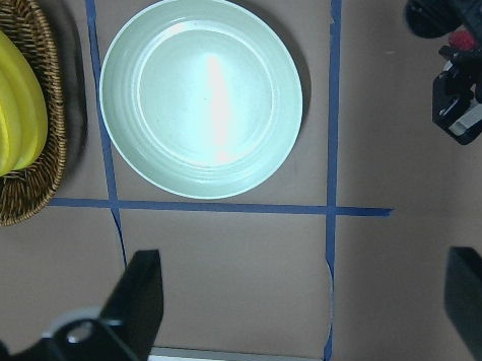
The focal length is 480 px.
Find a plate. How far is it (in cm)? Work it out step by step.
Location: (201, 87)
Endpoints: (99, 97), (301, 97)
Apparent span = 301 − 99 = 202 px
Real span ≈ 19.7 cm
Distance = focal length × real span ÷ apparent span = 480 × 19.7 ÷ 202 = 46.8 cm
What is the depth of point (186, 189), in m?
0.488
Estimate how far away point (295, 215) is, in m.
0.505
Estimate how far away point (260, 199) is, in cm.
50.5
